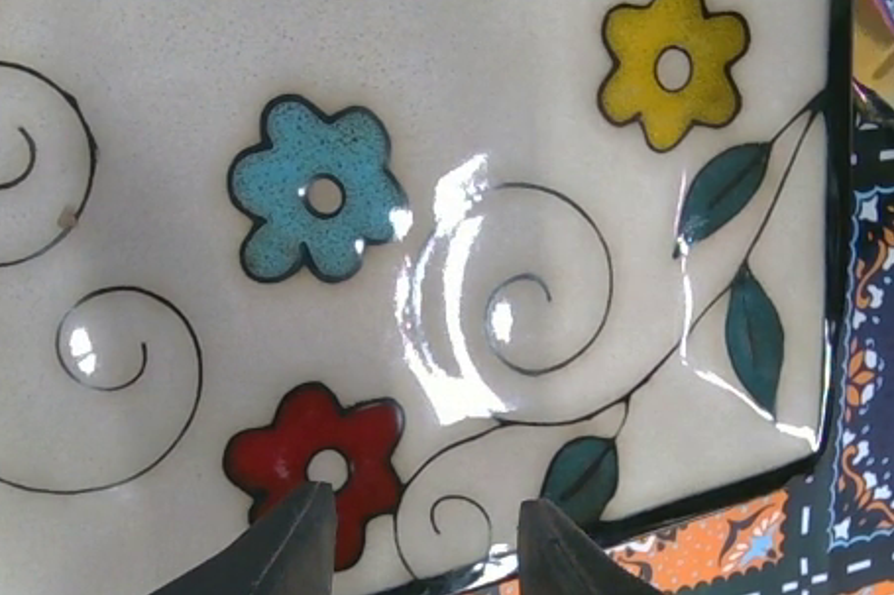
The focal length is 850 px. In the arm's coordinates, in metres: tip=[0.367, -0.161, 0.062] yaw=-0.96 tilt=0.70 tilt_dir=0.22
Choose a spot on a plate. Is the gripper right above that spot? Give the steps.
Plate: pixel (252, 209)
Spot straight below the gripper: (374, 451)
Gap right in the image ≈ -0.024 m
Gap up in the image ≈ 0.050 m
Image right, in the arm's axes = (cos(yaw), sin(yaw)) = (cos(-0.96), sin(-0.96)) = (0.574, -0.819)
Image up, in the arm's axes = (-sin(yaw), cos(yaw)) = (0.819, 0.574)
Move = gap right × image right + gap up × image up = -0.024 × (0.574, -0.819) + 0.050 × (0.819, 0.574) = (0.027, 0.048) m
New position = tip + move = (0.367, -0.161) + (0.027, 0.048) = (0.394, -0.113) m
Length of the move = √(0.027² + 0.048²) = 0.055 m
Lined up (within 0.02 m)? 0.055 ≥ 0.02, so no
